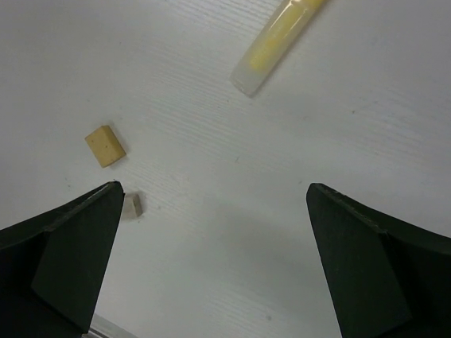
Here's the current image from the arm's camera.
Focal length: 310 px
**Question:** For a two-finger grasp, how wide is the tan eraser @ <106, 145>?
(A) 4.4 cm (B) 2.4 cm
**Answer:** (B)

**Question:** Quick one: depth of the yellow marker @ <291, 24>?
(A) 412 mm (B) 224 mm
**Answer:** (B)

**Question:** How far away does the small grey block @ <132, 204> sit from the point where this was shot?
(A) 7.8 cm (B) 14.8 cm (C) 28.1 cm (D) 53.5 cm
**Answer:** (C)

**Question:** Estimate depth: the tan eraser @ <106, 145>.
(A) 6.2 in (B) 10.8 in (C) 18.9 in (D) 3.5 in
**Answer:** (B)

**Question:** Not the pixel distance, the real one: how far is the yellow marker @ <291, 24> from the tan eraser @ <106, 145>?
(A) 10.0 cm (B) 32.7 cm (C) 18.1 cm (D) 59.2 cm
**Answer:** (C)

